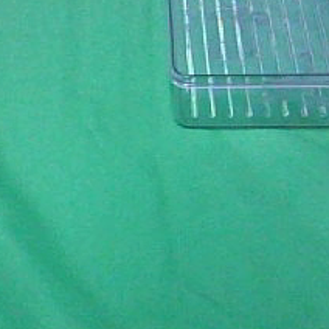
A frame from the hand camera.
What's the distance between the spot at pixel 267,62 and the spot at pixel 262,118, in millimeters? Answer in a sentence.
The distance separating the spot at pixel 267,62 and the spot at pixel 262,118 is roughly 50 mm.
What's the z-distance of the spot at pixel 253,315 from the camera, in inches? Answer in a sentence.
The distance between the lens and the spot at pixel 253,315 is 15.4 in.
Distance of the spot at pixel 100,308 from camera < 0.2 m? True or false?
false
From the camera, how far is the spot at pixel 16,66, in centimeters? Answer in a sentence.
The camera sees the spot at pixel 16,66 at a depth of 48.3 cm.
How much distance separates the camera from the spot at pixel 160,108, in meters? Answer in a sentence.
The z-distance from the camera to the spot at pixel 160,108 is 0.468 m.
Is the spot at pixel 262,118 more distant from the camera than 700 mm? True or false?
false
